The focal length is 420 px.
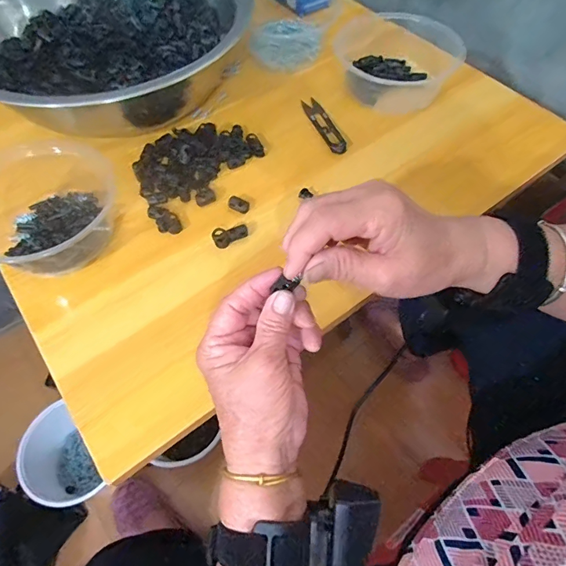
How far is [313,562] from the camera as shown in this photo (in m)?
0.254

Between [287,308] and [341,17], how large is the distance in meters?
0.494

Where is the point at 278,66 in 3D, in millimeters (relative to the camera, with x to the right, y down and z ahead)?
(-6, -281, 544)

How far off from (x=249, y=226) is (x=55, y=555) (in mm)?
670

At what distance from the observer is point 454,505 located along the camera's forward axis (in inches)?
11.57

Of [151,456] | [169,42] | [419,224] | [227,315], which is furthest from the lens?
[169,42]

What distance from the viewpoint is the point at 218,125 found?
1.597 ft

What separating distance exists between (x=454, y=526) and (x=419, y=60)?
0.516m

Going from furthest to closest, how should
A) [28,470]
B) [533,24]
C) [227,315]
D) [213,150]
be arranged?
[533,24] > [28,470] > [213,150] > [227,315]

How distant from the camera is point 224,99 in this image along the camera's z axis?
0.502 meters

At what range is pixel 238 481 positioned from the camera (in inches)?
9.78

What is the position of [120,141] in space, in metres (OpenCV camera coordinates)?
(-0.176, -0.154, 0.455)

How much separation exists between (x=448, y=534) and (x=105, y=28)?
66.3 cm

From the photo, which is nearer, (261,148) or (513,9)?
(261,148)

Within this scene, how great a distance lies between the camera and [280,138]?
48.0 cm

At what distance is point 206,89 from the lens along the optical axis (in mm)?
494

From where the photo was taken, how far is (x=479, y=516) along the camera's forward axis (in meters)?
0.272

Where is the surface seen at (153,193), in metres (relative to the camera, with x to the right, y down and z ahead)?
(-0.132, -0.092, 0.428)

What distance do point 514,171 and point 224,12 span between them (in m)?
0.390

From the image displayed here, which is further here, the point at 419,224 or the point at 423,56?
the point at 423,56

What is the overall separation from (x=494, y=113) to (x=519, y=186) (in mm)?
95

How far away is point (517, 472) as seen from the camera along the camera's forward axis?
28.6 cm

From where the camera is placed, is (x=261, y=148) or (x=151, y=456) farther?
(x=261, y=148)
